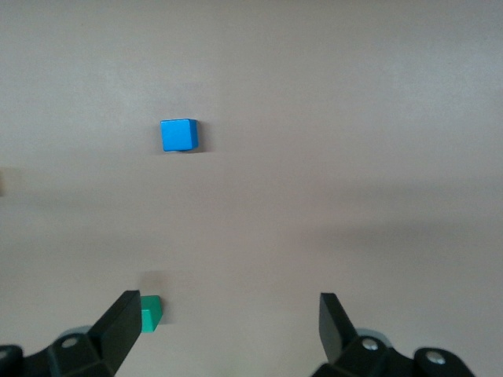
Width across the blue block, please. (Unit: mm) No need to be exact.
63 millimetres
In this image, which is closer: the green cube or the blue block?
The blue block
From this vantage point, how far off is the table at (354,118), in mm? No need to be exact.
521 millimetres
